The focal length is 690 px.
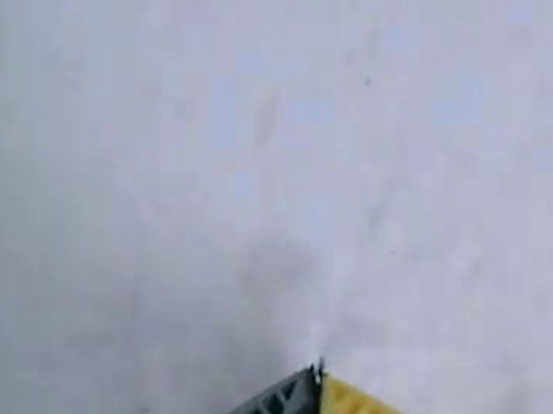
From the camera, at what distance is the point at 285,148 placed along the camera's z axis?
0.495ft

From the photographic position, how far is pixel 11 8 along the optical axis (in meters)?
0.161

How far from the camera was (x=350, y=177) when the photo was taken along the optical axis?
149 mm

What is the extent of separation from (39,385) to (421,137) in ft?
0.310

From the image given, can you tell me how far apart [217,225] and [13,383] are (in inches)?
2.06

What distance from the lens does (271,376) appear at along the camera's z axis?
5.61 inches

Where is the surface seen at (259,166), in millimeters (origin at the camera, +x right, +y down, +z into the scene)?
(-3, -8, 151)

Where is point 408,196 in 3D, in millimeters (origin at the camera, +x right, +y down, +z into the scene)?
(28, -2, 147)

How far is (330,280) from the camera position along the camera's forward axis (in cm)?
14.5

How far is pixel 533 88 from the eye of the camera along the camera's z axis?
0.149m

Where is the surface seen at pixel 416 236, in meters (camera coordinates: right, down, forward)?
(0.030, 0.006, 0.145)

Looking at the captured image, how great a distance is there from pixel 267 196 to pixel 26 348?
58 millimetres

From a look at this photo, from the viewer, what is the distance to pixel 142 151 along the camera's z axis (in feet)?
0.503

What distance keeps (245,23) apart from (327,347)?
7.2 centimetres

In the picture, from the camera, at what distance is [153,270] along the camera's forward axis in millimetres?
149

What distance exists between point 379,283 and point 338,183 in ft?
0.076

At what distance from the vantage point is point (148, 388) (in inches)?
5.68
